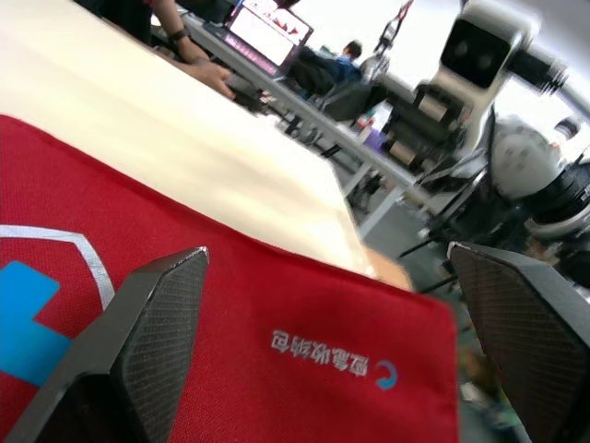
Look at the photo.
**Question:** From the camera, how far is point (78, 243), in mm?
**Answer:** 123 mm

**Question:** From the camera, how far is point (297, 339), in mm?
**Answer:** 132 mm

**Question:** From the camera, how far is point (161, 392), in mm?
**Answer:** 69 mm

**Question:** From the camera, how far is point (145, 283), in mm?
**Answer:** 71 mm

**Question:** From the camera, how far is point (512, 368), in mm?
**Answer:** 73 mm

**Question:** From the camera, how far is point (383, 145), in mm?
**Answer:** 268 mm

